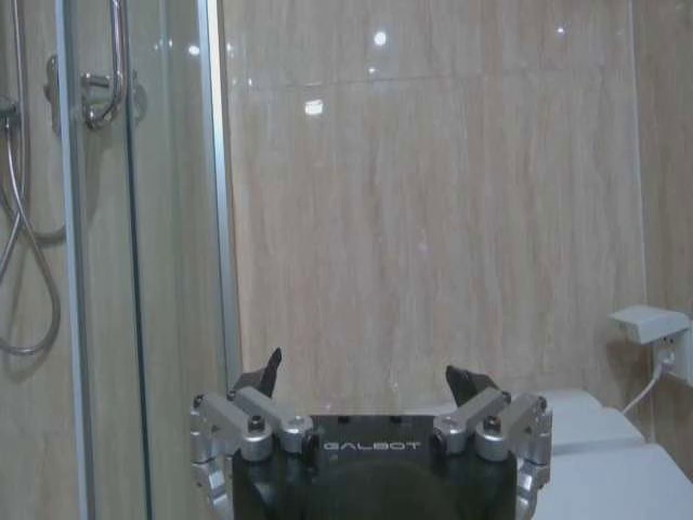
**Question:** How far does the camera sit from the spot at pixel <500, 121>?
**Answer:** ~91.8 centimetres

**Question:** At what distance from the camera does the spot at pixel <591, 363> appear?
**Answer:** ~89.5 centimetres

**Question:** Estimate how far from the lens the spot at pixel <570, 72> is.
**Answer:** ~92.7 centimetres

